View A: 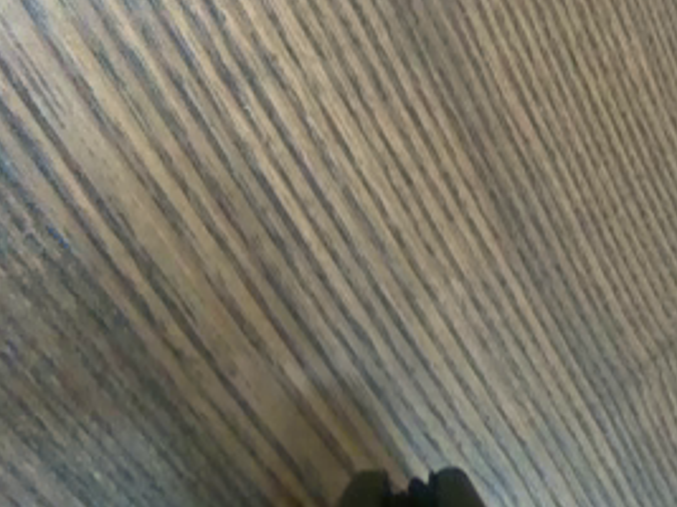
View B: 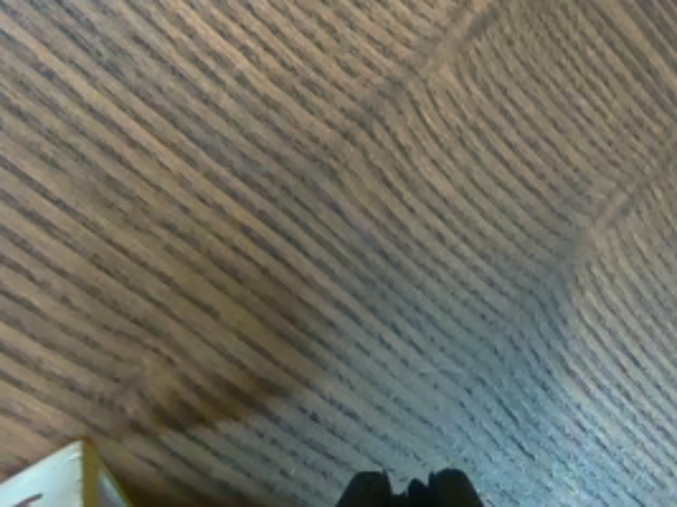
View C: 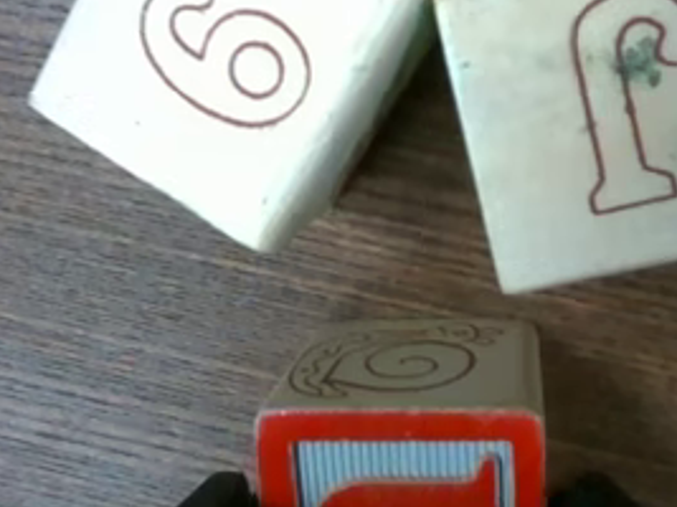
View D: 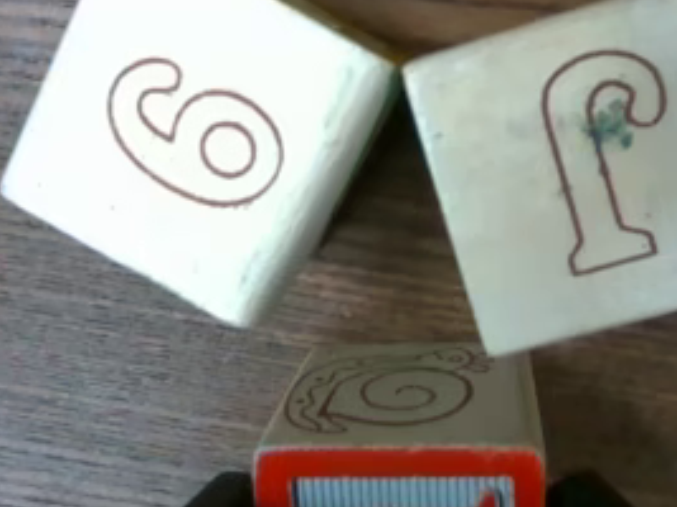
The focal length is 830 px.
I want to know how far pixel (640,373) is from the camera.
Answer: The camera is 10.7 cm from pixel (640,373).
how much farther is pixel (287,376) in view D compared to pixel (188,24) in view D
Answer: by 4.0 cm
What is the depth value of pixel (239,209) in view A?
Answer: Somewhere near 10.8 cm.
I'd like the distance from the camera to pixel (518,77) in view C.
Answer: About 7.3 cm.
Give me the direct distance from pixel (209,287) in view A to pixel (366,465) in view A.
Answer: Estimated: 3.6 cm.
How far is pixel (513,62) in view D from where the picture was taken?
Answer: Approximately 7.2 cm.
